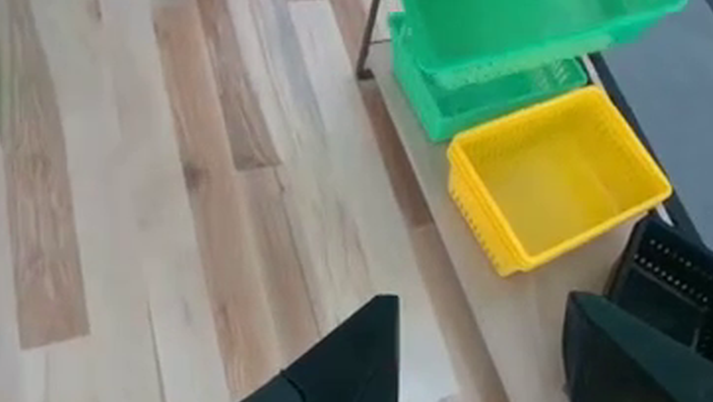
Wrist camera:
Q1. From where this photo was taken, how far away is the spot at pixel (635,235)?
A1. about 19.7 inches

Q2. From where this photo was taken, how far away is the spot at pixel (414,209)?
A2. about 22.9 inches

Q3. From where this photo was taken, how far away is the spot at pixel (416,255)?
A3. about 22.1 inches

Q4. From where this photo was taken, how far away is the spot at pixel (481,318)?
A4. about 20.8 inches

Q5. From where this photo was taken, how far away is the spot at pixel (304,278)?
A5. about 21.1 inches

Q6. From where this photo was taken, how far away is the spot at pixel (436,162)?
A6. about 23.1 inches

